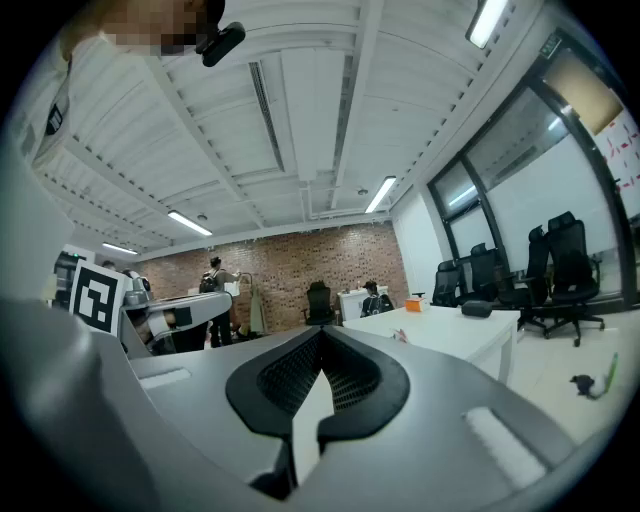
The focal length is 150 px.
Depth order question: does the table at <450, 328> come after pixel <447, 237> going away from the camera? no
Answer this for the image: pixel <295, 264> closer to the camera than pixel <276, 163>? no
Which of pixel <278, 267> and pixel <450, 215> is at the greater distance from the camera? pixel <278, 267>
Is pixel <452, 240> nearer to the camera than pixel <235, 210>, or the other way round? pixel <452, 240>
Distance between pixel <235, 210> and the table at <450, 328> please 3.73 m
